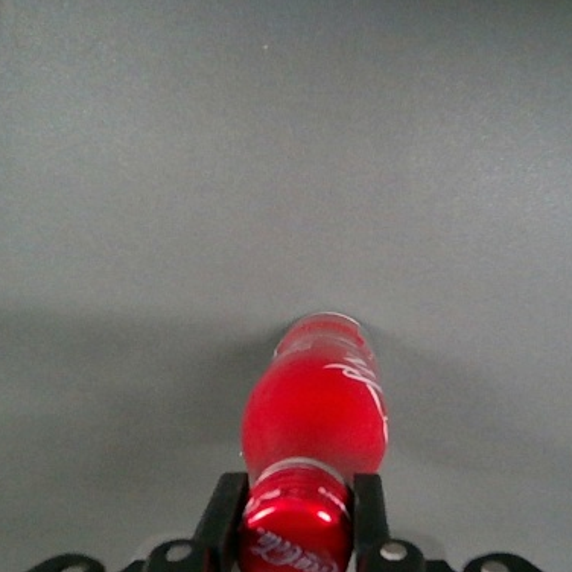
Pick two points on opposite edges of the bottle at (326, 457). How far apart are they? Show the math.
True size ≈ 4.2 cm
Opposite edges: (244, 456), (381, 459)
Size in pixels = √((381 − 244)² + (459 − 456)²) = 137 px
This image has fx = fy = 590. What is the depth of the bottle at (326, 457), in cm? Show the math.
Depth = focal length × true size ÷ size in pixels = 590 × 4.2 ÷ 137 = 18.1 cm
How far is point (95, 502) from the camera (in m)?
0.326
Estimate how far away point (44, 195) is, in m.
0.303
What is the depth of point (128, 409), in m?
0.318
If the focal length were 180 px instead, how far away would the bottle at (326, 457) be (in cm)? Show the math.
Depth = focal length × true size ÷ size in pixels = 180 × 4.2 ÷ 137 = 5.5 cm
